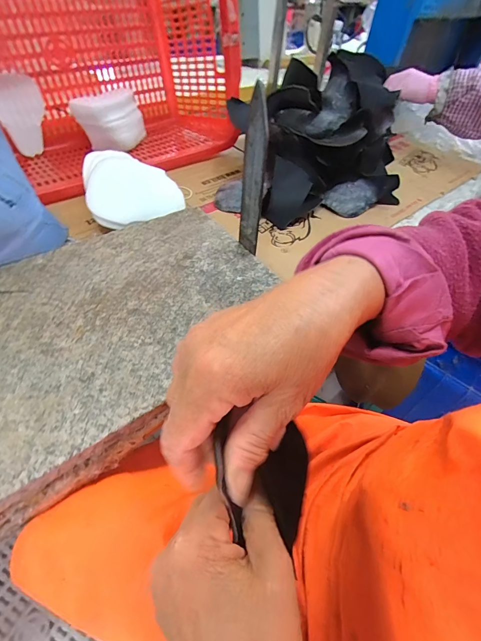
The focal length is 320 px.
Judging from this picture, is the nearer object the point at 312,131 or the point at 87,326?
the point at 87,326

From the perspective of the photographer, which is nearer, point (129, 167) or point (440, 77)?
point (129, 167)

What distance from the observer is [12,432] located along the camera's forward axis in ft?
0.969

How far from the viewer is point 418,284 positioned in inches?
7.24

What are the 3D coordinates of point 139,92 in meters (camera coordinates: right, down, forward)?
(-0.258, -0.580, 0.805)

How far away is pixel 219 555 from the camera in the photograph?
0.511 ft

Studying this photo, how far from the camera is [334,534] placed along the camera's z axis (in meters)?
0.290

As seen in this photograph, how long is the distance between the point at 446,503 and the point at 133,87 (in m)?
0.998

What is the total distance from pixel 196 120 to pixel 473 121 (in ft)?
2.228

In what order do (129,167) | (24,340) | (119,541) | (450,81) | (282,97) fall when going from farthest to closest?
(450,81)
(282,97)
(129,167)
(24,340)
(119,541)

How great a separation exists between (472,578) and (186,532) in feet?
0.423

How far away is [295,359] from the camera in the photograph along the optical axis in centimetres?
14.6

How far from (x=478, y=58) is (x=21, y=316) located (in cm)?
193.4

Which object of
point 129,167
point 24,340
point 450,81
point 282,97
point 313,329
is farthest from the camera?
point 450,81

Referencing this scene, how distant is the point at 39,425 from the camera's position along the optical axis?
0.990 ft

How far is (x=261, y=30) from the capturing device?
1.201 m

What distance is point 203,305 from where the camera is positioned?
0.413 m

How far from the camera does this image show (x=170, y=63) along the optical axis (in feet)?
2.616

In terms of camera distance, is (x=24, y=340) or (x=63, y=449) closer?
(x=63, y=449)

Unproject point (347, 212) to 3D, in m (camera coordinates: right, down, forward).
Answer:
(0.212, -0.214, 0.624)

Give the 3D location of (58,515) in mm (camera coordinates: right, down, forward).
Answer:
(-173, 186, 300)

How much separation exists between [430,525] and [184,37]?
3.176ft

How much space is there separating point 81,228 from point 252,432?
534 millimetres
